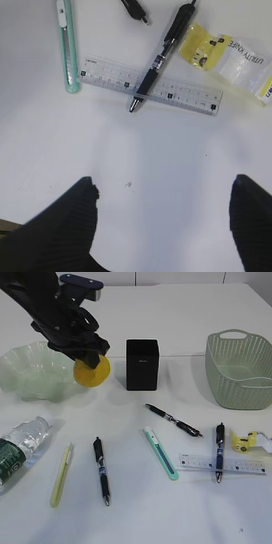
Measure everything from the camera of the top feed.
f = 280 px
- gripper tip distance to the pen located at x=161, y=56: 22 centimetres
